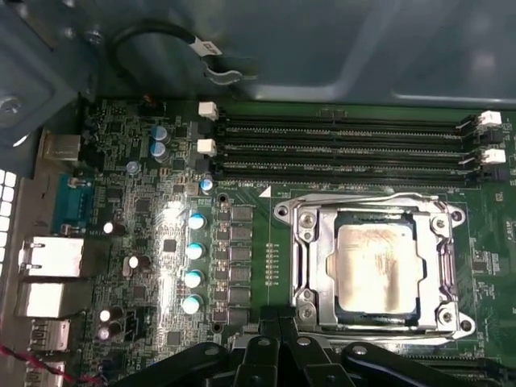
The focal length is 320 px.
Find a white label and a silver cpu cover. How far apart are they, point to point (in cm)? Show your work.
White label: at (205, 48), depth ≈ 14.2 cm
Silver cpu cover: at (373, 265), depth ≈ 15.9 cm
Offset across the image ≈ 12.9 cm
Depth offset = 15.9 - 14.2 = 1.7 cm
Distance = √(offset across the image² + depth offset²) = √(12.9² + 1.7²) = 13.0 cm
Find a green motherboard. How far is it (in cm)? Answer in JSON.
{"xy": [153, 199], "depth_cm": 17.2}
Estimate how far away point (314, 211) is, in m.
0.166
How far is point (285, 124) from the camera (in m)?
0.177
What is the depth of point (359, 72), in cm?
15.6
